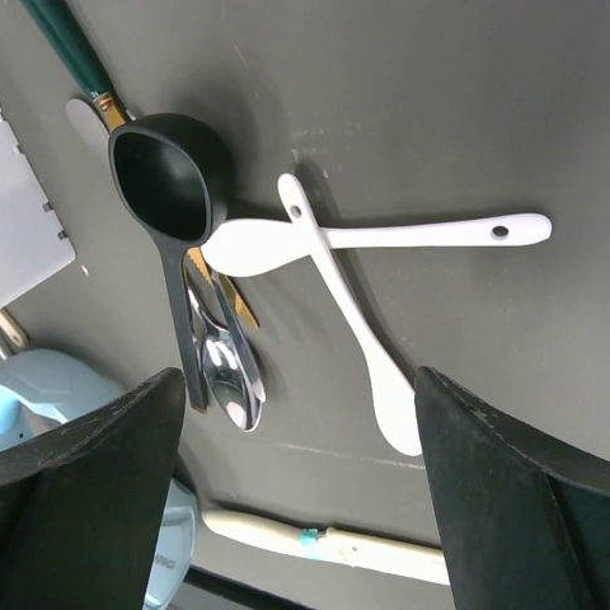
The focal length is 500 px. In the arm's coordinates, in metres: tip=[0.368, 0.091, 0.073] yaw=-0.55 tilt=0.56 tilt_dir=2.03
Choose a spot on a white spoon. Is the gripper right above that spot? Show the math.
White spoon: pixel (392, 390)
Spot straight below the gripper: (372, 288)
Offset right in the picture: about 0.014 m
Offset up in the picture: about -0.043 m
Picture right, in the arm's axes = (cos(yaw), sin(yaw)) = (cos(-0.55), sin(-0.55)) = (0.853, -0.523)
Picture up, in the arm's axes = (-sin(yaw), cos(yaw)) = (0.523, 0.853)
Move = offset right * picture right + offset up * picture up = 0.014 * (0.853, -0.523) + (-0.043) * (0.523, 0.853) = (-0.011, -0.044) m
Goal = tip + move = (0.368, 0.091) + (-0.011, -0.044) = (0.357, 0.047) m
Distance to move = sqrt((-0.011)^2 + (-0.044)^2) = 0.045 m
Lined up (within 0.02 m)? 0.045 >= 0.02, so no
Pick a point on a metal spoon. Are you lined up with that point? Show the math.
Metal spoon: pixel (223, 367)
Spot straight below the gripper: (372, 288)
Offset right in the picture: about -0.069 m
Offset up in the picture: about -0.060 m
Picture right, in the arm's axes = (cos(yaw), sin(yaw)) = (cos(-0.55), sin(-0.55)) = (0.853, -0.523)
Picture up, in the arm's axes = (-sin(yaw), cos(yaw)) = (0.523, 0.853)
Move = offset right * picture right + offset up * picture up = -0.069 * (0.853, -0.523) + (-0.060) * (0.523, 0.853) = (-0.090, -0.015) m
Goal = tip + move = (0.368, 0.091) + (-0.090, -0.015) = (0.278, 0.076) m
Distance to move = sqrt((-0.090)^2 + (-0.015)^2) = 0.091 m
Lined up (within 0.02 m)? 0.091 >= 0.02, so no
